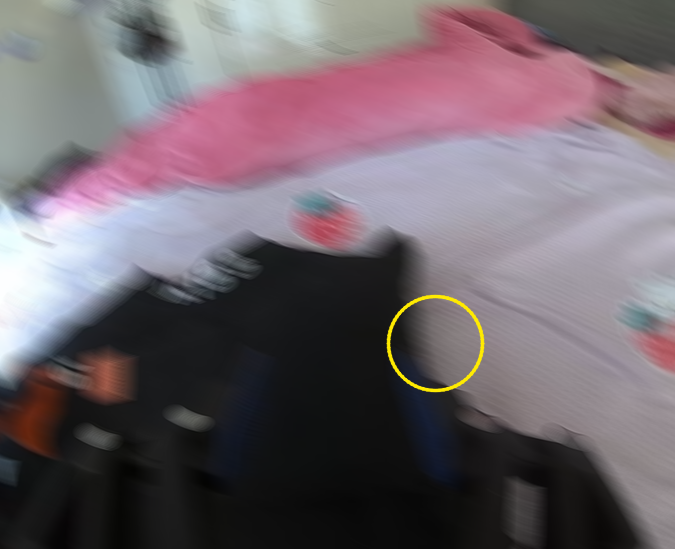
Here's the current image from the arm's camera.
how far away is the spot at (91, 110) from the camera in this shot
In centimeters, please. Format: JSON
{"estimate_cm": 196.3}

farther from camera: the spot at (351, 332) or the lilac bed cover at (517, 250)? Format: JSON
{"estimate": "lilac bed cover at (517, 250)"}

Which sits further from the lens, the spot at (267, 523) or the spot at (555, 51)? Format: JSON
{"estimate": "spot at (555, 51)"}

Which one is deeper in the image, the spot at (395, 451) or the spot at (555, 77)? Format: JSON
{"estimate": "spot at (555, 77)"}

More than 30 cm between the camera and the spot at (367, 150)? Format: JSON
{"estimate": true}

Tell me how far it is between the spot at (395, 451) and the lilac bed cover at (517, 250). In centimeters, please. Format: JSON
{"estimate_cm": 17.8}

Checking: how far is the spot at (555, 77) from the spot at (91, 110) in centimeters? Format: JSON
{"estimate_cm": 326.3}

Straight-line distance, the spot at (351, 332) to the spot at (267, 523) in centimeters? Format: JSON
{"estimate_cm": 12.1}

